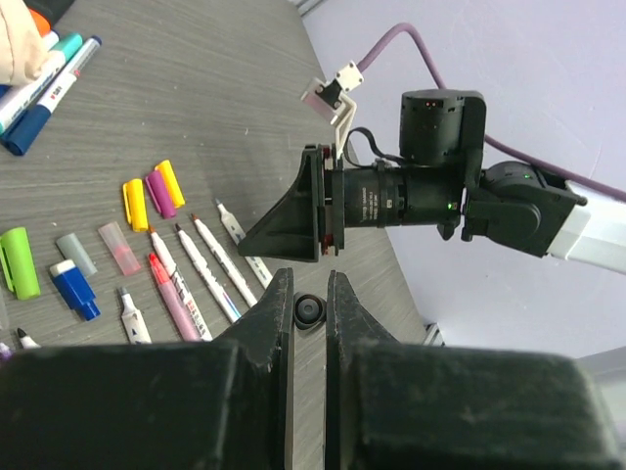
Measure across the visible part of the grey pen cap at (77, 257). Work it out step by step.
Real span ≈ 2.9 cm
Endpoints: (64, 236), (88, 275)
Span in pixels = √((88 − 64)² + (275 − 236)²) = 46 px
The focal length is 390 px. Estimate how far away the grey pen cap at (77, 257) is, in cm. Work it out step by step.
Depth = focal length × real span ÷ span in pixels = 390 × 2.9 ÷ 46 = 24.6 cm
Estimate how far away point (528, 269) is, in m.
0.697
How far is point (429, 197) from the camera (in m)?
0.337
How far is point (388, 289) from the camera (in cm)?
66.6
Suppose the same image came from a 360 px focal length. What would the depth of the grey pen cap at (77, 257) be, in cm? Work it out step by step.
Depth = focal length × real span ÷ span in pixels = 360 × 2.9 ÷ 46 = 22.7 cm
